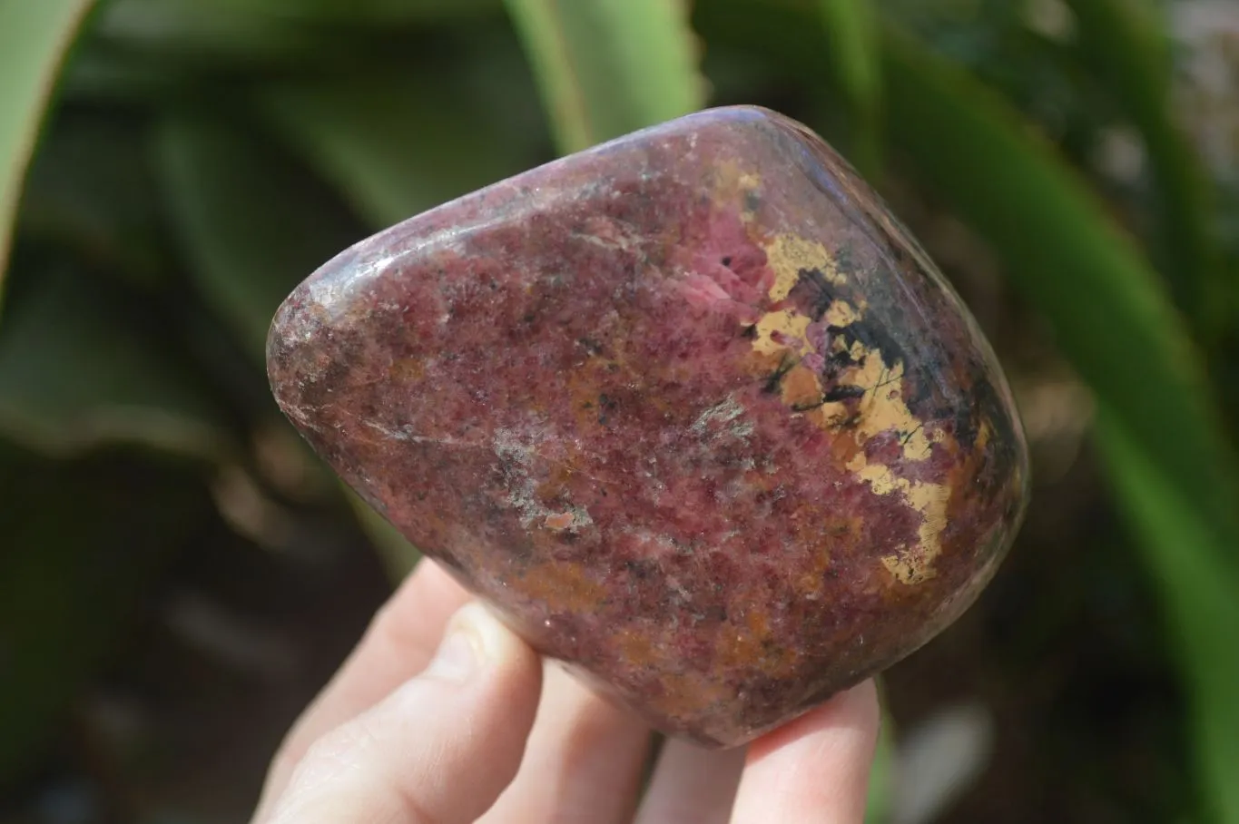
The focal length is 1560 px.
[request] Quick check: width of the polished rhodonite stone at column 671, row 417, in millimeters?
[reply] Around 94 millimeters across.
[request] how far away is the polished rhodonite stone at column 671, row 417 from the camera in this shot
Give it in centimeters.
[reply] Roughly 19.2 centimeters.
